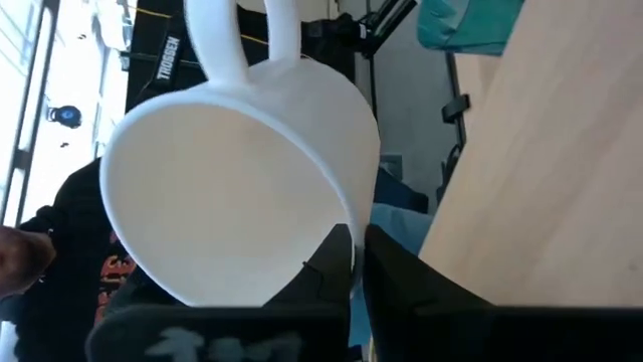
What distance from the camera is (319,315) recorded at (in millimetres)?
34

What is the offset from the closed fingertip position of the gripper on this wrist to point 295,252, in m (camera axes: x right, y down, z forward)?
(-0.023, 0.013, 0.042)

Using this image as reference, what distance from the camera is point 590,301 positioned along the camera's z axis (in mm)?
221

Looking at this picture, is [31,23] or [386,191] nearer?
[386,191]

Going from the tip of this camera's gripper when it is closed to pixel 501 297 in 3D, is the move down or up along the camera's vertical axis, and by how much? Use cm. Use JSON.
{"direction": "down", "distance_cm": 8.2}

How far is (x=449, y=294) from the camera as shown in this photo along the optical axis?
61 mm

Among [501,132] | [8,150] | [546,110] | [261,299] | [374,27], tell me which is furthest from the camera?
[8,150]

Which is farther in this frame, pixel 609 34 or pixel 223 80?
pixel 609 34

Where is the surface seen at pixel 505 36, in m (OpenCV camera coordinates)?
(0.199, -0.160, 0.350)

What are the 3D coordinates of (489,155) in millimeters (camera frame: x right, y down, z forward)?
(159, -27, 308)

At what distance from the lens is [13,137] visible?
2.31 metres

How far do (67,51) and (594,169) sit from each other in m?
3.54

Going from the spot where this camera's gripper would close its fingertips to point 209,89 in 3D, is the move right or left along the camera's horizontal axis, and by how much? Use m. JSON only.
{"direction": "left", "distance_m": 0.042}

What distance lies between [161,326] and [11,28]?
347.1 cm

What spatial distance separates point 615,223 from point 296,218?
0.21 metres

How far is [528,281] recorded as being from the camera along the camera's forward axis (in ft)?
0.87

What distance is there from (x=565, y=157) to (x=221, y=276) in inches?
10.07

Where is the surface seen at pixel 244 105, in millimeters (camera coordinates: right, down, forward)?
(-21, -21, 87)

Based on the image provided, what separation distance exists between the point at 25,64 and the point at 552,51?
3.35 meters

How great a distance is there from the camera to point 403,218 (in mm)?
739

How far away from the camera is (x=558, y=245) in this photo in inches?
9.60

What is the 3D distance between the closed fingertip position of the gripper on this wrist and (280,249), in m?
0.05

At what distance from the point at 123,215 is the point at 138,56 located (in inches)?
98.22

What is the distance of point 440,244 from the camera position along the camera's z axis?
368 mm

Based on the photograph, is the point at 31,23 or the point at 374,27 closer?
the point at 374,27

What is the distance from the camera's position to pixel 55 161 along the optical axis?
2481mm

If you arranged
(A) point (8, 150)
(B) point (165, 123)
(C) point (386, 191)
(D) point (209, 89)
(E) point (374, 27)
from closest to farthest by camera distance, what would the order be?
(D) point (209, 89) < (B) point (165, 123) < (E) point (374, 27) < (C) point (386, 191) < (A) point (8, 150)
